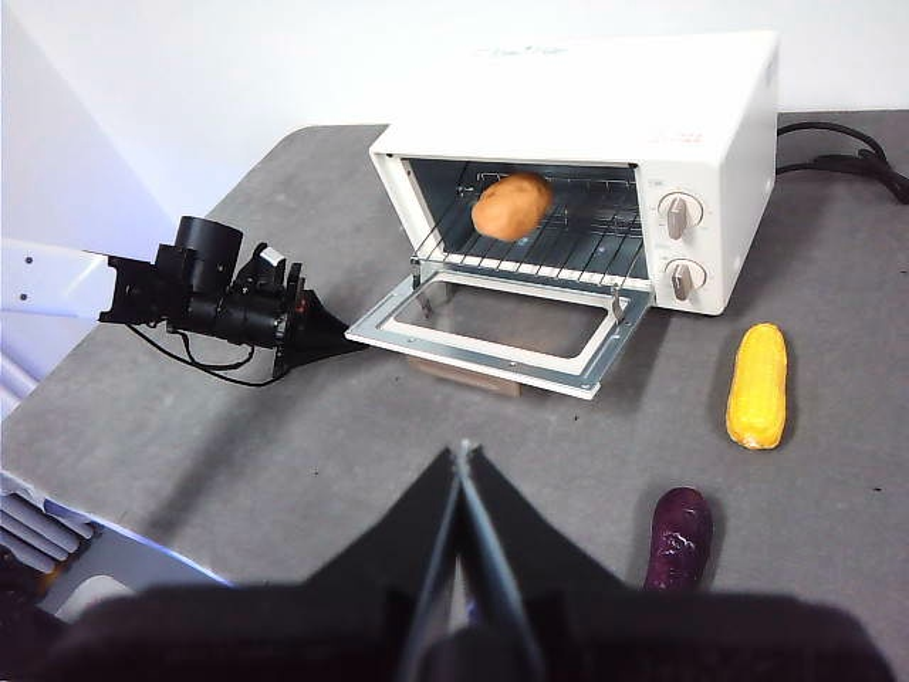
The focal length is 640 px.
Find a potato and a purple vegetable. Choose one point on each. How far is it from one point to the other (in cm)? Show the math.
Potato: at (513, 205), depth ~ 64.7 cm
Purple vegetable: at (683, 522), depth ~ 48.2 cm
Offset in the image plane ~ 29.6 cm
Depth offset = 64.7 - 48.2 = 16.5 cm
Total distance = sqrt(offset in the image plane**2 + depth offset**2) = sqrt(29.6**2 + 16.5**2) = 33.9 cm
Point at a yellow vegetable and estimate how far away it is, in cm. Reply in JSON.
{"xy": [756, 411], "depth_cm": 52.8}
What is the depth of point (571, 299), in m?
0.691
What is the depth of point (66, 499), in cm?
75.2
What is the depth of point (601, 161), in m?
0.543
